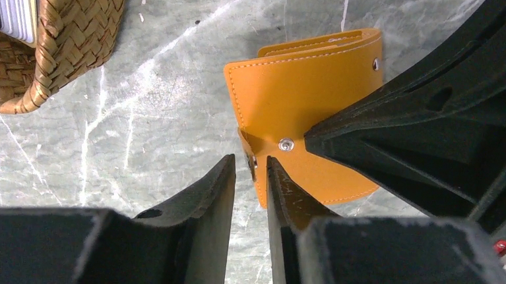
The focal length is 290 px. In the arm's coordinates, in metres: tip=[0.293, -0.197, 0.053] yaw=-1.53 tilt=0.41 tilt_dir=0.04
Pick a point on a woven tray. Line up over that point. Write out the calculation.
Woven tray: pixel (27, 72)
Where the gripper would land: (252, 143)
Offset right in the picture ≈ -0.113 m
Offset up in the picture ≈ 0.042 m
Picture right, in the arm's axes = (cos(yaw), sin(yaw)) = (cos(-1.53), sin(-1.53)) = (0.041, -0.999)
Picture up, in the arm's axes = (-sin(yaw), cos(yaw)) = (0.999, 0.041)
Move = offset right · picture right + offset up · picture up = -0.113 · (0.041, -0.999) + 0.042 · (0.999, 0.041) = (0.037, 0.115) m
New position = tip + move = (0.293, -0.197) + (0.037, 0.115) = (0.330, -0.082) m
Distance to move = √(0.037² + 0.115²) = 0.121 m
Already lined up (within 0.02 m)? 0.121 ≥ 0.02, so no
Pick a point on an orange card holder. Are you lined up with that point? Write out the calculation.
Orange card holder: pixel (311, 76)
Where the gripper would land: (252, 143)
Offset right in the picture ≈ 0.030 m
Offset up in the picture ≈ 0.041 m
Picture right, in the arm's axes = (cos(yaw), sin(yaw)) = (cos(-1.53), sin(-1.53)) = (0.041, -0.999)
Picture up, in the arm's axes = (-sin(yaw), cos(yaw)) = (0.999, 0.041)
Move = offset right · picture right + offset up · picture up = 0.030 · (0.041, -0.999) + 0.041 · (0.999, 0.041) = (0.042, -0.028) m
New position = tip + move = (0.293, -0.197) + (0.042, -0.028) = (0.335, -0.225) m
Distance to move = √(0.042² + (-0.028)²) = 0.050 m
Lined up (within 0.02 m)? 0.050 ≥ 0.02, so no
